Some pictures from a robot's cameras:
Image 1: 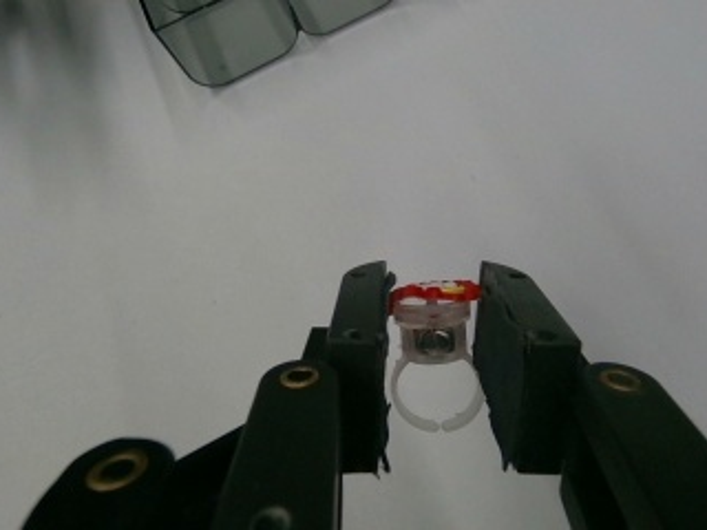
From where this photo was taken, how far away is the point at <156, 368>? 21.2 cm
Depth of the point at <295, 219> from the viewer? 22.3 cm
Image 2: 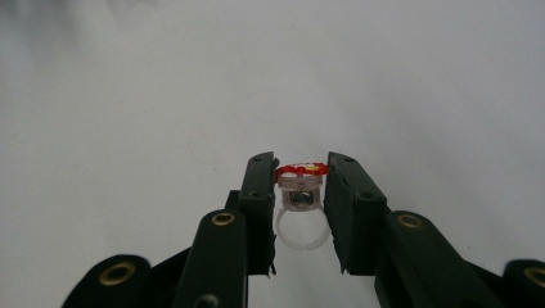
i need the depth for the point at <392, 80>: 17.9 cm
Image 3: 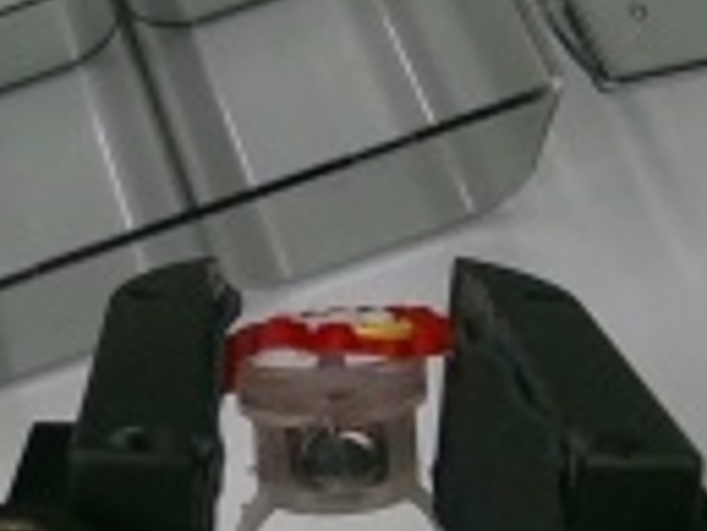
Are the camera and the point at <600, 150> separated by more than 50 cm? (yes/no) no
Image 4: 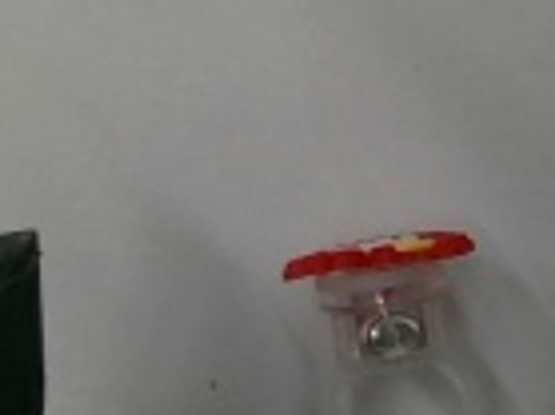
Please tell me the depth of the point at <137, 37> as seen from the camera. 13.8 cm
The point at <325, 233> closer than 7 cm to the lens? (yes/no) no
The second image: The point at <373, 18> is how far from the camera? 19.7 cm
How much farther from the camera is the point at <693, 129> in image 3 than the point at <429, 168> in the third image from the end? 8.3 cm
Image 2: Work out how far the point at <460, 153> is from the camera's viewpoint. 15.7 cm
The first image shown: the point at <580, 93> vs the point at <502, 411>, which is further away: the point at <580, 93>
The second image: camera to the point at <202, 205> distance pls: 17.3 cm
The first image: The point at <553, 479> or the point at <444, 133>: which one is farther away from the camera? the point at <444, 133>
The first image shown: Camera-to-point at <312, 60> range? 25.4 cm
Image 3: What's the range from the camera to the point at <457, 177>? 20.9 cm
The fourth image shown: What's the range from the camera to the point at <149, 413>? 12.1 cm
